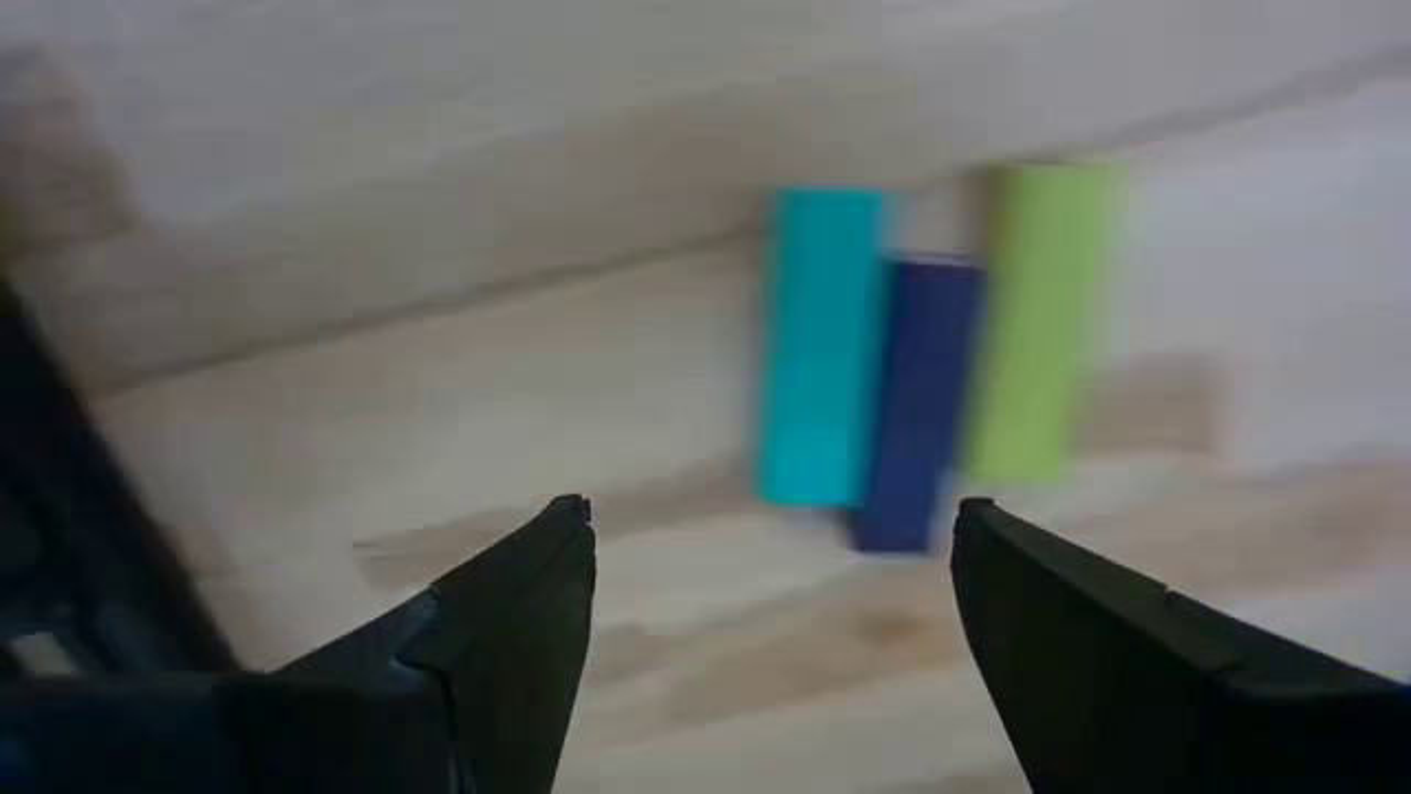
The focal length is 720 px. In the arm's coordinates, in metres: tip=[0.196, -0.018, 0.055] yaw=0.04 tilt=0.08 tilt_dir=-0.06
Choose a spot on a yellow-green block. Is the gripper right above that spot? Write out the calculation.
Yellow-green block: pixel (1037, 316)
Where the gripper would land: (730, 376)
Offset right in the picture ~ 0.070 m
Offset up in the picture ~ 0.017 m
Picture right, in the arm's axes = (cos(yaw), sin(yaw)) = (cos(0.04), sin(0.04)) = (0.999, 0.040)
Picture up, in the arm's axes = (-sin(yaw), cos(yaw)) = (-0.040, 0.999)
Move = offset right * picture right + offset up * picture up = 0.070 * (0.999, 0.040) + 0.017 * (-0.040, 0.999) = (0.069, 0.020) m
Target = tip + move = (0.196, -0.018) + (0.069, 0.020) = (0.265, 0.002) m
Length of the move = sqrt(0.069**2 + 0.020**2) = 0.072 m
Lined up (within 0.02 m)? 0.072 >= 0.02, so no
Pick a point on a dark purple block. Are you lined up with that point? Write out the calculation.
Dark purple block: pixel (909, 402)
Where the gripper would land: (730, 376)
Offset right in the picture ~ 0.041 m
Offset up in the picture ~ -0.004 m
Picture right, in the arm's axes = (cos(yaw), sin(yaw)) = (cos(0.04), sin(0.04)) = (0.999, 0.040)
Picture up, in the arm's axes = (-sin(yaw), cos(yaw)) = (-0.040, 0.999)
Move = offset right * picture right + offset up * picture up = 0.041 * (0.999, 0.040) + (-0.004) * (-0.040, 0.999) = (0.041, -0.002) m
Target = tip + move = (0.196, -0.018) + (0.041, -0.002) = (0.237, -0.020) m
Length of the move = sqrt(0.041**2 + (-0.002)**2) = 0.041 m
Lined up (within 0.02 m)? 0.041 >= 0.02, so no
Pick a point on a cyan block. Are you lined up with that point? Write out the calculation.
Cyan block: pixel (821, 345)
Where the gripper would land: (730, 376)
Offset right in the picture ~ 0.019 m
Offset up in the picture ~ 0.011 m
Picture right, in the arm's axes = (cos(yaw), sin(yaw)) = (cos(0.04), sin(0.04)) = (0.999, 0.040)
Picture up, in the arm's axes = (-sin(yaw), cos(yaw)) = (-0.040, 0.999)
Move = offset right * picture right + offset up * picture up = 0.019 * (0.999, 0.040) + 0.011 * (-0.040, 0.999) = (0.019, 0.012) m
Target = tip + move = (0.196, -0.018) + (0.019, 0.012) = (0.215, -0.006) m
Length of the move = sqrt(0.019**2 + 0.012**2) = 0.022 m
Lined up (within 0.02 m)? 0.022 >= 0.02, so no
